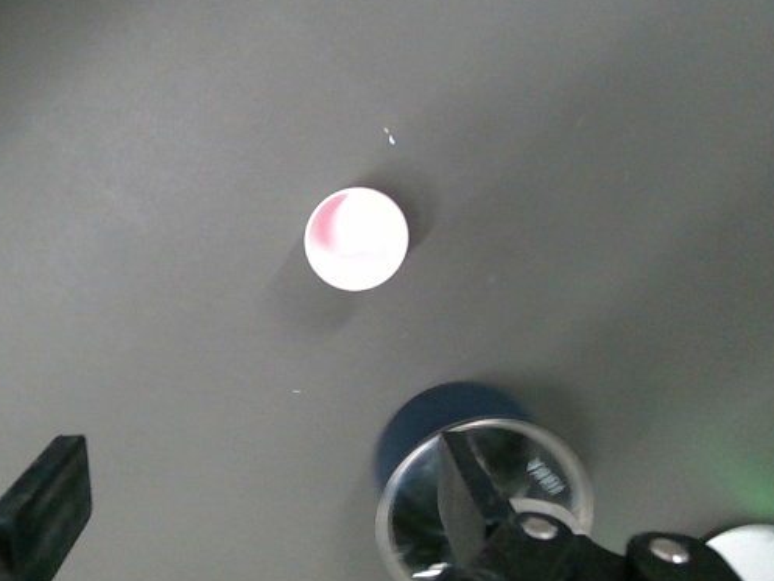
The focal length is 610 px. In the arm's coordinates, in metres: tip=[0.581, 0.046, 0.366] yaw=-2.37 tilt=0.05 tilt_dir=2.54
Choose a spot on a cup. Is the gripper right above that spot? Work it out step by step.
Cup: at (355, 239)
Going straight down, the gripper lands at: (287, 257)
Offset right in the image ≈ 0.058 m
Offset up in the image ≈ 0.018 m
Image right, in the arm's axes = (cos(yaw), sin(yaw)) = (cos(-2.37), sin(-2.37)) = (-0.717, -0.697)
Image up, in the arm's axes = (-sin(yaw), cos(yaw)) = (0.697, -0.717)
Move = offset right × image right + offset up × image up = 0.058 × (-0.717, -0.697) + 0.018 × (0.697, -0.717) = (-0.029, -0.053) m
New position = tip + move = (0.581, 0.046) + (-0.029, -0.053) = (0.552, -0.007) m
Distance to move = √((-0.029)² + (-0.053)²) = 0.060 m
Lined up (within 0.02 m)? 0.060 ≥ 0.02, so no
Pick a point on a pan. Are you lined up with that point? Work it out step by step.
Pan: at (519, 452)
Going straight down, the gripper lands at: (287, 257)
Offset right in the image ≈ 0.181 m
Offset up in the image ≈ -0.148 m
Image right, in the arm's axes = (cos(yaw), sin(yaw)) = (cos(-2.37), sin(-2.37)) = (-0.717, -0.697)
Image up, in the arm's axes = (-sin(yaw), cos(yaw)) = (0.697, -0.717)
Move = offset right × image right + offset up × image up = 0.181 × (-0.717, -0.697) + (-0.148) × (0.697, -0.717) = (-0.233, -0.020) m
New position = tip + move = (0.581, 0.046) + (-0.233, -0.020) = (0.348, 0.026) m
Distance to move = √((-0.233)² + (-0.020)²) = 0.234 m
Lined up (within 0.02 m)? 0.234 ≥ 0.02, so no
